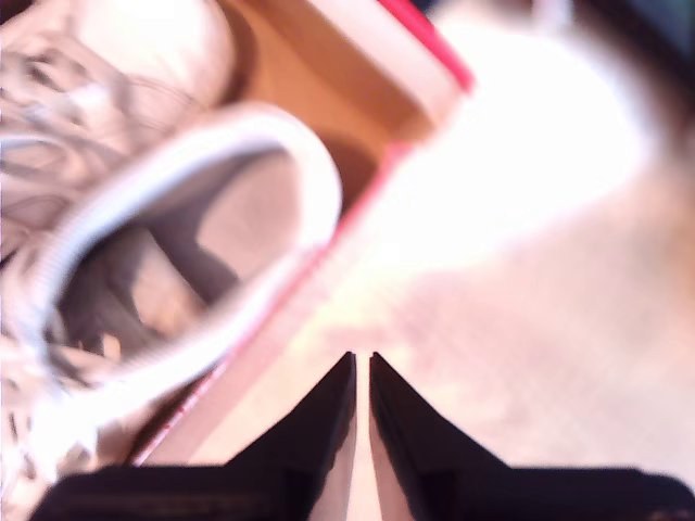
Estimate, in the real 3D scene, the distance from the spot at [660, 217] to the spot at [500, 356]. Round it.

14 centimeters

Compute the depth of the spot at [660, 217] in camera coordinates. Round it.

31 centimeters

whats closer to the camera the spot at [458, 101] or the spot at [564, 201]

the spot at [458, 101]

I want to know how far the spot at [500, 356] is from the camera. Round it.

29 centimeters

The spot at [564, 201] from the spot at [257, 197], distance? Round it.

19 centimeters

Compute the norm of the vector from the spot at [651, 409] to the spot at [251, 191]. Round it.

27 centimeters

